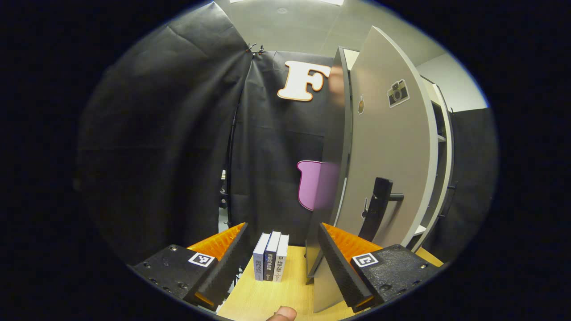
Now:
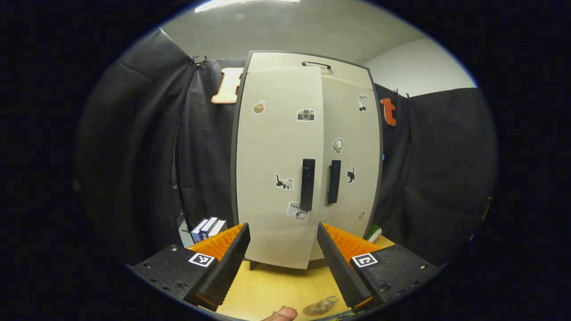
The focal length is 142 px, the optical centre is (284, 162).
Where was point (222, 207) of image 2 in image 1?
[278, 218]
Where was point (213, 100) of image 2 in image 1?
[279, 94]
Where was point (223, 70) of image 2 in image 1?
[287, 63]
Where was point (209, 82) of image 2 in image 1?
[271, 74]
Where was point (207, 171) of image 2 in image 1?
[267, 176]
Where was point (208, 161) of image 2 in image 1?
[271, 164]
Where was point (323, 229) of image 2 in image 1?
on the gripper
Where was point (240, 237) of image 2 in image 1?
on the gripper
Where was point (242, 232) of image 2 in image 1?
on the gripper
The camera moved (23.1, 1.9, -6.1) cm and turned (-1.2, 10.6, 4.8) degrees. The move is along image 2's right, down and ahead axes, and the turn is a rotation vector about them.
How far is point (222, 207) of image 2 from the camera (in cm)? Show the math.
In image 1: (278, 218)
Lens distortion: too large to triangulate
Depth by eye ≈ 73.1 cm
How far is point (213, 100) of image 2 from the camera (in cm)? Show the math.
In image 1: (279, 94)
Lens distortion: too large to triangulate
Depth by eye ≈ 66.0 cm
